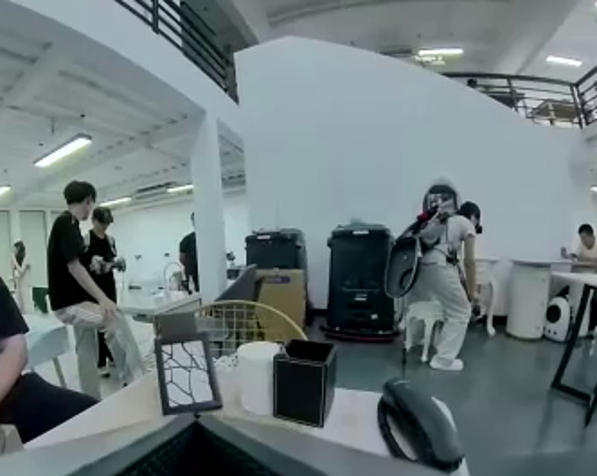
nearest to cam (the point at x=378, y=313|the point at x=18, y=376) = point at x=18, y=376
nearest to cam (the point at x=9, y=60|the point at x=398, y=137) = point at x=9, y=60
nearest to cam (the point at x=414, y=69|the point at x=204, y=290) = point at x=204, y=290
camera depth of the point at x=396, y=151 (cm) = 302
